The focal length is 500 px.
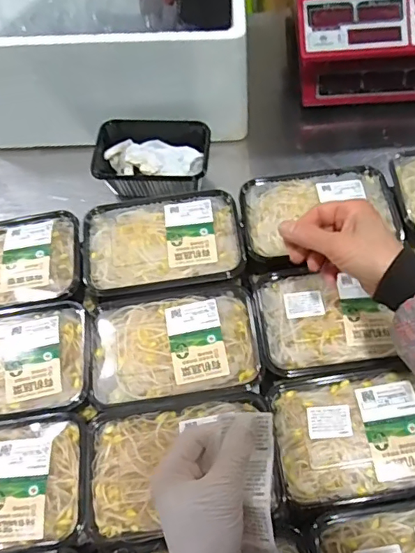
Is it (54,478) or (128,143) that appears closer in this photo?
(54,478)

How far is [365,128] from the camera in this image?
89.8cm

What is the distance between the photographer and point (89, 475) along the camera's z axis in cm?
45.6

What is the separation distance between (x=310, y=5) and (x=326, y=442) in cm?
66.6

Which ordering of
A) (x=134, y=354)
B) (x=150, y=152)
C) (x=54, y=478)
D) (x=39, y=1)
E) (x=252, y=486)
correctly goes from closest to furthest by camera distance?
(x=252, y=486) → (x=54, y=478) → (x=134, y=354) → (x=150, y=152) → (x=39, y=1)

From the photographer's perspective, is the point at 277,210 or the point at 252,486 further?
the point at 277,210

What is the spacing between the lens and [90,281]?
0.57 m

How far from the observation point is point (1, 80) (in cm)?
84.7

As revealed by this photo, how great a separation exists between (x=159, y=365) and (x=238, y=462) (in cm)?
19.7

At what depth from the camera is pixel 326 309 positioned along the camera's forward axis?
0.52 meters

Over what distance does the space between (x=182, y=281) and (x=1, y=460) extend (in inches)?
9.97

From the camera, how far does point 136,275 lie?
0.57 m

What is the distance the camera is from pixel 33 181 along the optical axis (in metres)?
0.97

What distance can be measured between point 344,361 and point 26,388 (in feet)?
1.06

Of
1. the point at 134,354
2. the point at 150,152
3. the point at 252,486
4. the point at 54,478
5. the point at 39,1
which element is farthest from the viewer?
the point at 39,1

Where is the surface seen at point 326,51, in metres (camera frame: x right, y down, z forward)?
(0.187, -0.345, 0.794)

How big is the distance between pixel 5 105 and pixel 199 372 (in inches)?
24.40

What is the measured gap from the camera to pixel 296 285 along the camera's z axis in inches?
21.48

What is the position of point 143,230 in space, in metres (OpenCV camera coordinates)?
(-0.073, -0.051, 0.598)

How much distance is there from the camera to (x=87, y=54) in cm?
81.1

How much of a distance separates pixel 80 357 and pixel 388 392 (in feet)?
1.03

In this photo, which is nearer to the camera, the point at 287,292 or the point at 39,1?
the point at 287,292

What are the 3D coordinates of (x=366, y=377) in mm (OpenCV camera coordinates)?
(162, 103, 483)
